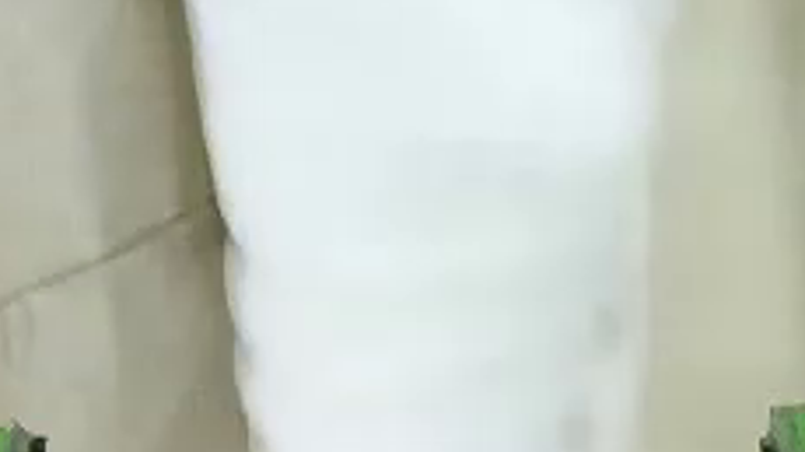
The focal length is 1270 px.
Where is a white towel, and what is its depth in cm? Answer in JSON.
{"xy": [425, 43], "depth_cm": 21.4}
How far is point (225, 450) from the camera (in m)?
0.30
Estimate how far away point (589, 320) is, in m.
0.23
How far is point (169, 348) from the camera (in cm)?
27.8
